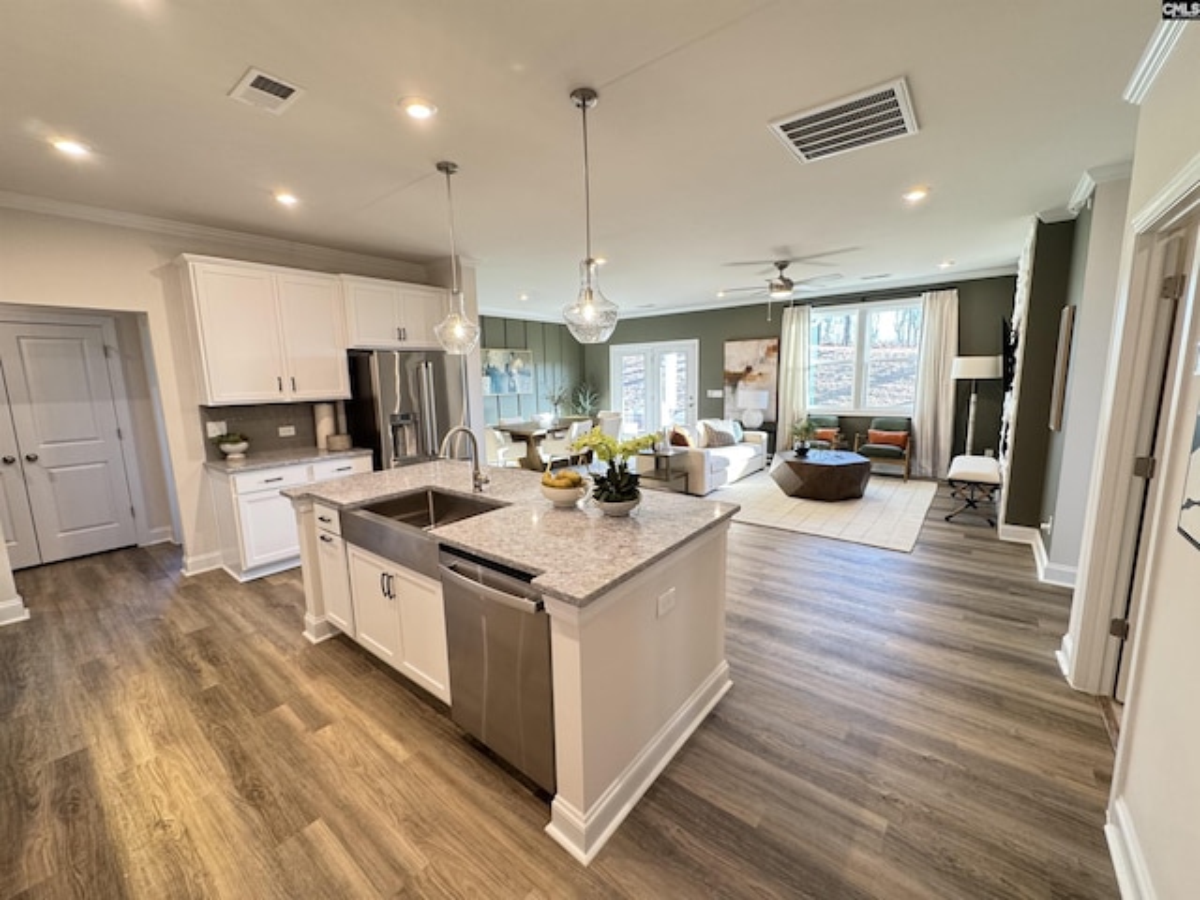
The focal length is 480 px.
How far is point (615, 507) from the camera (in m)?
2.105
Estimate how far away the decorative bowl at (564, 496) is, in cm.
226.0
